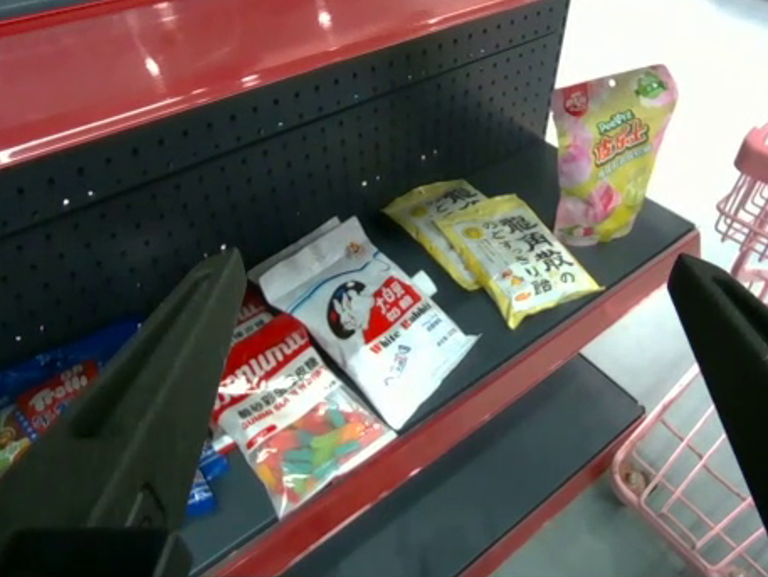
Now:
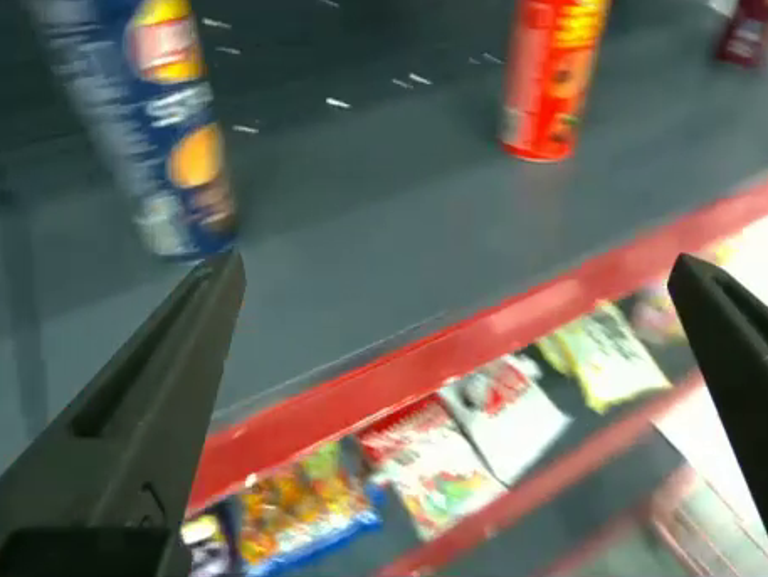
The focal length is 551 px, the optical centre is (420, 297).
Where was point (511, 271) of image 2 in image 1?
out of view
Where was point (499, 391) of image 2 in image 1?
[381, 310]
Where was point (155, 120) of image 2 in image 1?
out of view
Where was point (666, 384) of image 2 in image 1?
[593, 286]
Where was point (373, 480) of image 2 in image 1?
[209, 444]
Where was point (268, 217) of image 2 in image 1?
out of view
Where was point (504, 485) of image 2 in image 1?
[395, 430]
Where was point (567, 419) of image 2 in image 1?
[469, 338]
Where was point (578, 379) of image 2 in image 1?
[490, 291]
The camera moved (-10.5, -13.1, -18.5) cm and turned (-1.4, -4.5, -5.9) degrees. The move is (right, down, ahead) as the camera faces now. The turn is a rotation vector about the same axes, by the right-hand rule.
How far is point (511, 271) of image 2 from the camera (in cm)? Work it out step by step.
In image 1: out of view, so can't triangulate
Estimated depth ≈ 40.0 cm
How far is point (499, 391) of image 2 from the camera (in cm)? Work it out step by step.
In image 1: (381, 310)
Lens distortion: small
Corrected for the turn = (381, 310) rotated by (1.4, 4.5, 5.9) degrees = (424, 295)
Disparity in y = 295 − 391 = -96 px
Pixels from centre = 295 − 297 = -2 px
Depth = (focal length × move down − pixels from centre × move ahead) / disparity = (551 × (-13.1) − (-2) × (-18.5)) / (-96) = (-7218.1 − 37) / (-96) = -7255.1 / (-96) = 75.6 cm
